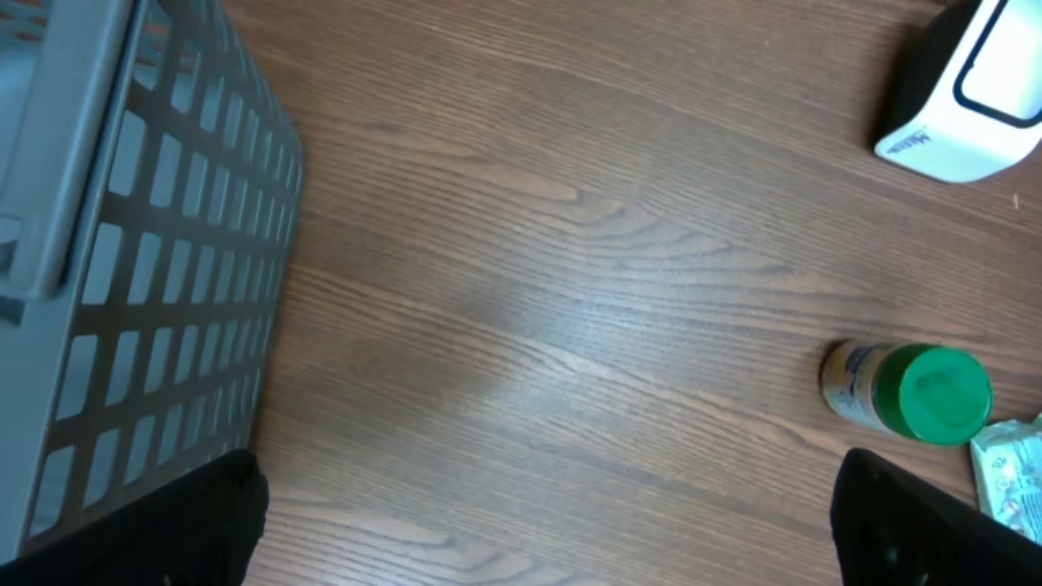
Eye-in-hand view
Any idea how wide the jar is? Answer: 6.0cm.
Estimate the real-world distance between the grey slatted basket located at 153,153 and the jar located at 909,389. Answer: 42.5cm.
